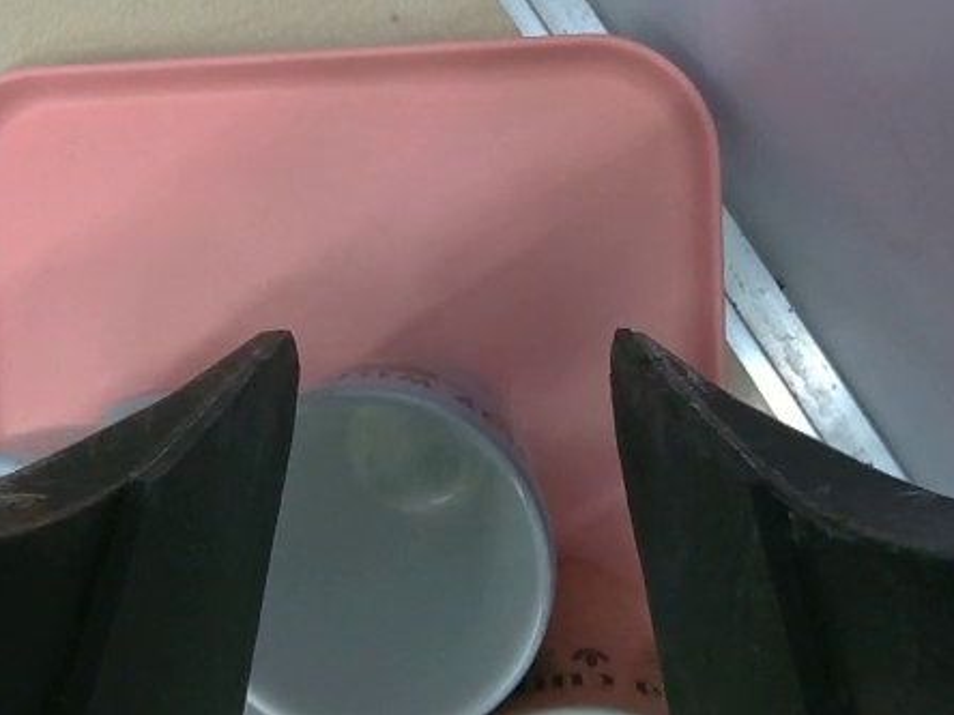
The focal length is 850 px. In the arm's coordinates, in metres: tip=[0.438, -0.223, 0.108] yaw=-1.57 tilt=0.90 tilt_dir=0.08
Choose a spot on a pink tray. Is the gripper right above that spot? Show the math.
Pink tray: pixel (475, 209)
Where the gripper would land: (489, 317)
Offset right in the image ≈ -0.003 m
Offset up in the image ≈ 0.031 m
Image right, in the arm's axes = (cos(yaw), sin(yaw)) = (cos(-1.57), sin(-1.57)) = (0.001, -1.000)
Image up, in the arm's axes = (-sin(yaw), cos(yaw)) = (1.000, 0.001)
Move = offset right × image right + offset up × image up = -0.003 × (0.001, -1.000) + 0.031 × (1.000, 0.001) = (0.031, 0.003) m
Goal = tip + move = (0.438, -0.223) + (0.031, 0.003) = (0.469, -0.220) m
Length of the move = √(0.031² + 0.003²) = 0.031 m
Lined up (within 0.02 m)? 0.031 ≥ 0.02, so no
